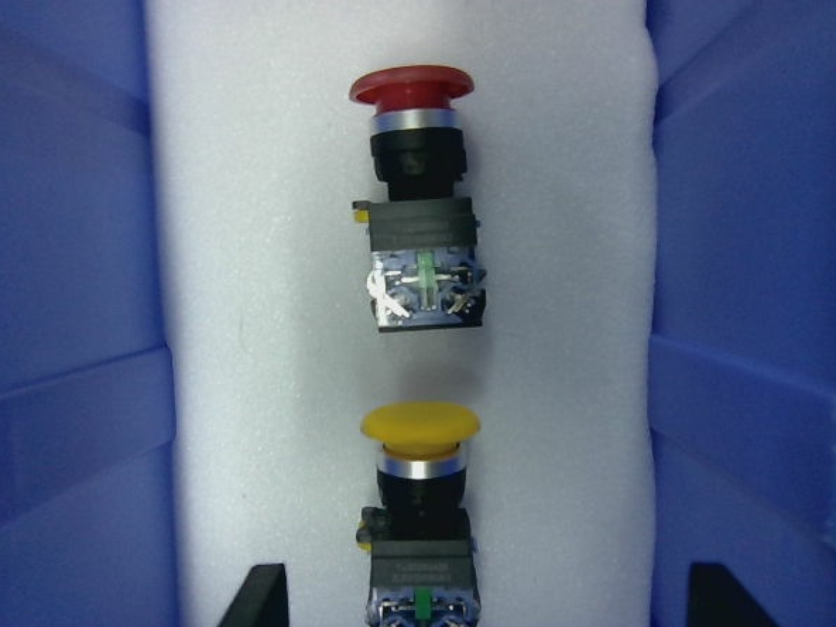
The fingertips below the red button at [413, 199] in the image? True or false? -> True.
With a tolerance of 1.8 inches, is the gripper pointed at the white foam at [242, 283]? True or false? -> false
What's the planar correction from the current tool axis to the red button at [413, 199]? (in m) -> The alignment correction needed for the red button at [413, 199] in the tool frame is 0.022 meters to the left and 0.096 meters up.
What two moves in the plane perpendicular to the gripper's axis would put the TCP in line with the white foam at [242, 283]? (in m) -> Shift 0.083 meters to the left and 0.070 meters up.
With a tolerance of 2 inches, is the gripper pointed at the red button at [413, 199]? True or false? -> false
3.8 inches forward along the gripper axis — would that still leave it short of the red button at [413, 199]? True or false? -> false
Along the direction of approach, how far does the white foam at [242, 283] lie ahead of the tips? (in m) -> The white foam at [242, 283] is 0.077 meters ahead.
